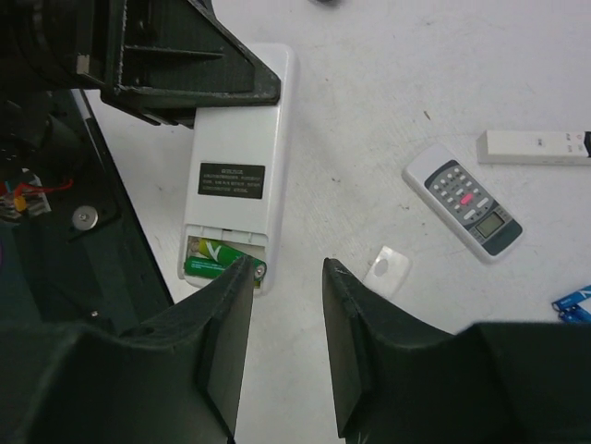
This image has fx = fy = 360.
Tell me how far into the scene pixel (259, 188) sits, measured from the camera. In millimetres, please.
184 millimetres.
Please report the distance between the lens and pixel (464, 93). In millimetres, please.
415 millimetres.
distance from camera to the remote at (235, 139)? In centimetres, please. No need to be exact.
19 centimetres.
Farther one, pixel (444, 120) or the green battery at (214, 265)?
Pixel (444, 120).
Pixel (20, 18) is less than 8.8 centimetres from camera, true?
No.
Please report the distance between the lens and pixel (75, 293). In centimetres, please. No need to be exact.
39 centimetres.
